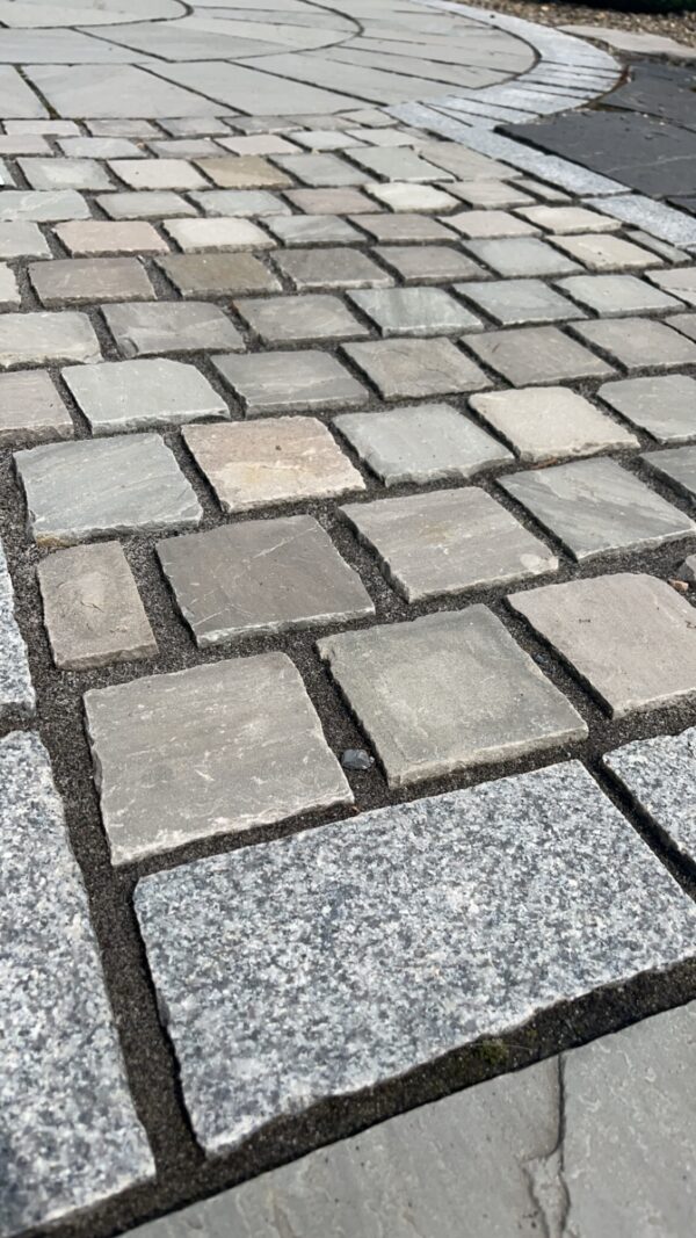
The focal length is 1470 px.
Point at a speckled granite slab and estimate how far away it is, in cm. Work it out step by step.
Pixel: (398, 940)
Edges: (165, 1014), (655, 861)
Apparent size = √((655 - 165)² + (1014 - 861)²) = 513 px
True size ≈ 19.0 cm
Depth = focal length × true size / apparent size = 1470 × 19.0 / 513 = 54.4 cm
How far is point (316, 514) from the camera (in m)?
0.77
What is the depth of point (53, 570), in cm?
69.9
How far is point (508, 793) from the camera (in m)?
0.60
